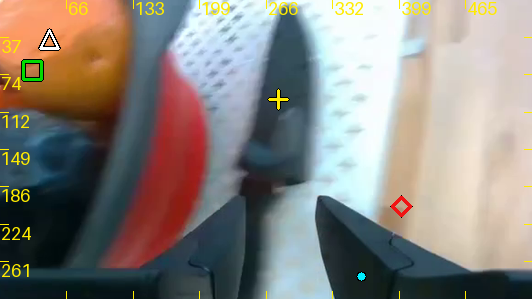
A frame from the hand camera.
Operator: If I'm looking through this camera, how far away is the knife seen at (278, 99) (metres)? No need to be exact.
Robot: 0.14
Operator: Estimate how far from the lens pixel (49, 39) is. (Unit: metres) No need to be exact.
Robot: 0.09
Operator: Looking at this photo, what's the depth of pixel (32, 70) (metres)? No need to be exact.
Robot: 0.09
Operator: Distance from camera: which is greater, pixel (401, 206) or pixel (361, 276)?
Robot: pixel (401, 206)
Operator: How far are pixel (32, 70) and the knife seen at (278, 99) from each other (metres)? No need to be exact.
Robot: 0.09
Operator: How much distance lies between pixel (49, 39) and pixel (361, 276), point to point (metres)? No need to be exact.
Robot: 0.11
